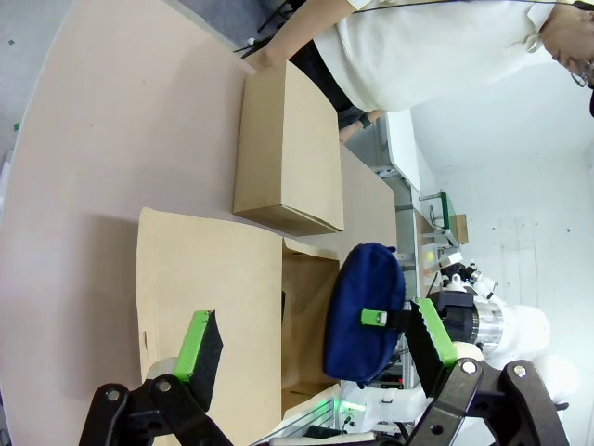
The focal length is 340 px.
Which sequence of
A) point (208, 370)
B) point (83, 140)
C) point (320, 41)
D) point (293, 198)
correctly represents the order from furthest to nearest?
1. point (320, 41)
2. point (293, 198)
3. point (83, 140)
4. point (208, 370)

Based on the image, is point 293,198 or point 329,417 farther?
point 329,417

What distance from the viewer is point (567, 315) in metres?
2.436

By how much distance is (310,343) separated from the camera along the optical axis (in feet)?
1.920

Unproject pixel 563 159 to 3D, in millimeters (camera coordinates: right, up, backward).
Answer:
(2803, 718, -2687)

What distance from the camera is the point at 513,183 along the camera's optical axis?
299.0 cm

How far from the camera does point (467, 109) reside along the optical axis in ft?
7.957

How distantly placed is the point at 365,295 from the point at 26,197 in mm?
456

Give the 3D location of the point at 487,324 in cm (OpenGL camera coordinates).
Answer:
(30.4, -15.4, -46.1)

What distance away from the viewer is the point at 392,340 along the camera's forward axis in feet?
1.544

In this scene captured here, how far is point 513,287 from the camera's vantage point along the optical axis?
9.251 ft

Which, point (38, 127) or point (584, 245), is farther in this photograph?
point (584, 245)

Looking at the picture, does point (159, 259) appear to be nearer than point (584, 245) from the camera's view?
Yes

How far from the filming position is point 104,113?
1.029 ft

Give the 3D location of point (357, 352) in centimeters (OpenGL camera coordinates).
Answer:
(9.0, -18.5, -47.2)

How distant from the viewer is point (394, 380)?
85.94 inches

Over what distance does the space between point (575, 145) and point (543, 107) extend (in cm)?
82.4

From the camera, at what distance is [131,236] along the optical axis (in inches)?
13.31

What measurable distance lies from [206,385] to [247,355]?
253mm

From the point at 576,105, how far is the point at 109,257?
3.277 m

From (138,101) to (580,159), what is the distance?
3.918 metres

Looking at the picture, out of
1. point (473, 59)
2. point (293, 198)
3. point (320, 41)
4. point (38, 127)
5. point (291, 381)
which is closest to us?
point (38, 127)

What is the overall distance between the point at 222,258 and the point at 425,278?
1.954 m
